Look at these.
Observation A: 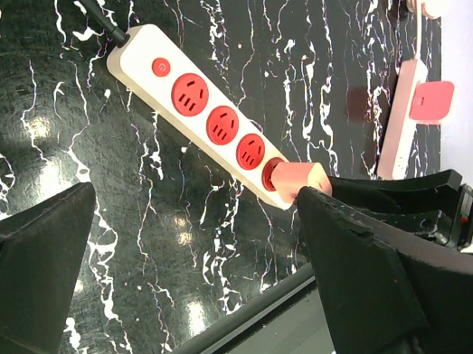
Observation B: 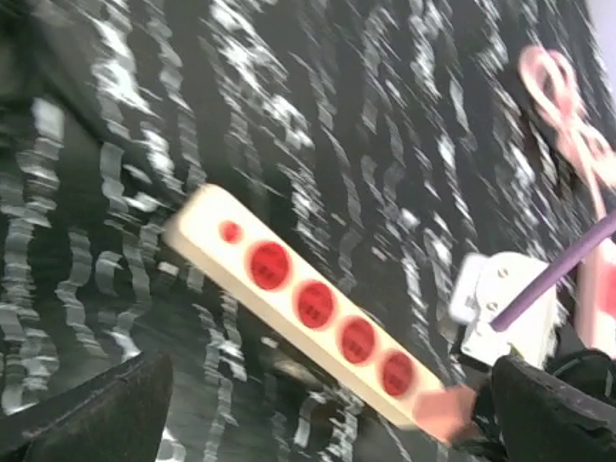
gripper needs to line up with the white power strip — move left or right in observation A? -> left
